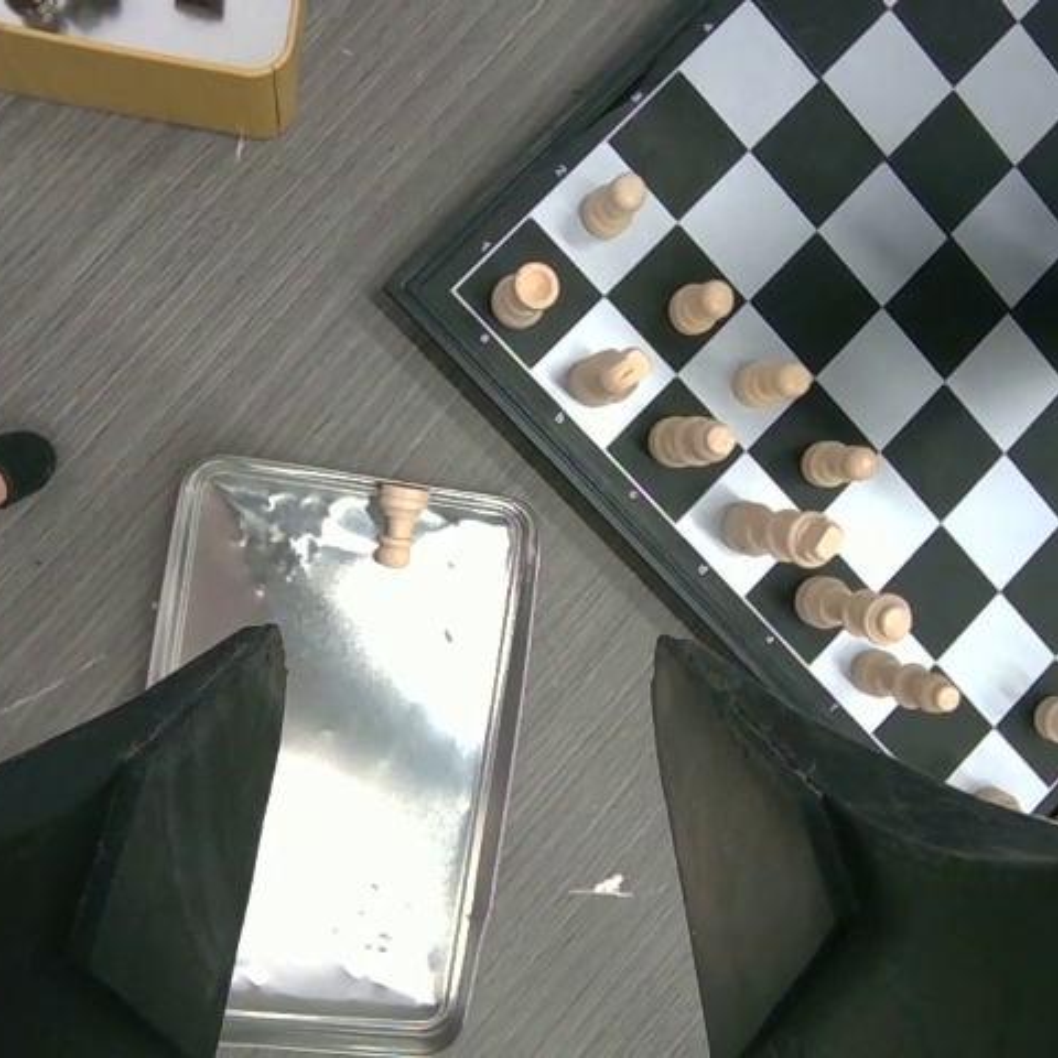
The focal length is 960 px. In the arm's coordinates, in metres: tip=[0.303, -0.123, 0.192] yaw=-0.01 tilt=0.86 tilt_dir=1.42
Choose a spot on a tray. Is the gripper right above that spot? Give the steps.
Tray: at (406, 638)
Where the gripper would land: (387, 575)
Gap right in the picture ≈ 0.006 m
Gap up in the picture ≈ -0.021 m
Picture right, in the arm's axes = (cos(yaw), sin(yaw)) = (cos(-0.01), sin(-0.01)) = (1.000, -0.010)
Picture up, in the arm's axes = (-sin(yaw), cos(yaw)) = (0.010, 1.000)
Move = gap right × picture right + gap up × picture up = 0.006 × (1.000, -0.010) + (-0.021) × (0.010, 1.000) = (0.006, -0.021) m
New position = tip + move = (0.303, -0.123) + (0.006, -0.021) = (0.309, -0.144) m
Distance to move = √(0.006² + (-0.021)²) = 0.022 m
Lined up (within 0.02 m)? 0.022 ≥ 0.02, so no
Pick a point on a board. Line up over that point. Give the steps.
Board: at (944, 170)
Where the gripper would land: (387, 575)
Gap right in the picture ≈ 0.193 m
Gap up in the picture ≈ 0.141 m
Picture right, in the arm's axes = (cos(yaw), sin(yaw)) = (cos(-0.01), sin(-0.01)) = (1.000, -0.010)
Picture up, in the arm's axes = (-sin(yaw), cos(yaw)) = (0.010, 1.000)
Move = gap right × picture right + gap up × picture up = 0.193 × (1.000, -0.010) + 0.141 × (0.010, 1.000) = (0.194, 0.139) m
New position = tip + move = (0.303, -0.123) + (0.194, 0.139) = (0.497, 0.016) m
Distance to move = √(0.194² + 0.139²) = 0.239 m
Lined up already (within 0.02 m)? 0.239 ≥ 0.02, so no
